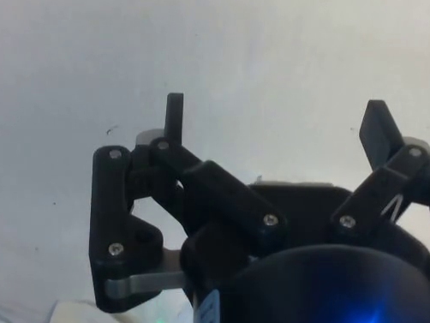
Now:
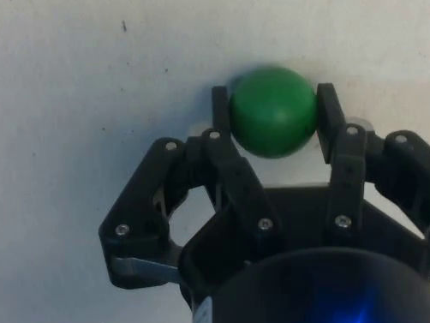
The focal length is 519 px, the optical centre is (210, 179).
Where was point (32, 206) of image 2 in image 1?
out of view
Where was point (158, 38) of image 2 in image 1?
out of view
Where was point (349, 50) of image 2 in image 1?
out of view
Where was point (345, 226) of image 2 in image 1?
moved
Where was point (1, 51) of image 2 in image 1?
out of view
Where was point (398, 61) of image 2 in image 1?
out of view
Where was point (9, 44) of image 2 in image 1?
out of view
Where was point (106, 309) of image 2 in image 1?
[116, 107]
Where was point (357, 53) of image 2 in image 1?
out of view
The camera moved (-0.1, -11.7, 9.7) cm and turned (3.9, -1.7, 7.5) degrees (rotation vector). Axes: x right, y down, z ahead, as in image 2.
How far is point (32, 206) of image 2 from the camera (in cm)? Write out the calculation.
Same point in image 1: out of view, so can't triangulate
Estimated depth ≈ 31.3 cm
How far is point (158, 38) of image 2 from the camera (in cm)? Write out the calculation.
Same point in image 1: out of view, so can't triangulate
Estimated depth ≈ 24.7 cm
